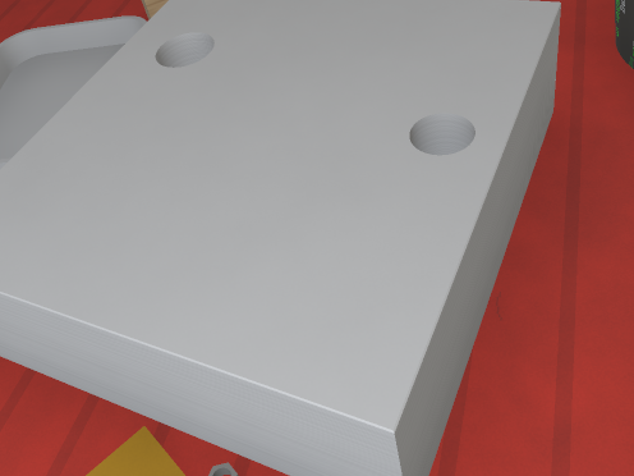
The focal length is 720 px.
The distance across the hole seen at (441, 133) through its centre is 24 mm.
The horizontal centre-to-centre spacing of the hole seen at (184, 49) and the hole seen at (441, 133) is 139 mm.
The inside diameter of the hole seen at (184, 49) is 29 mm.
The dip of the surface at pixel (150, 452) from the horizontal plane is 0 degrees.
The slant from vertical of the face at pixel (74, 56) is 89 degrees.
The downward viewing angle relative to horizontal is 47 degrees.
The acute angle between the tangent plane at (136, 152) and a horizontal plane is 0 degrees.
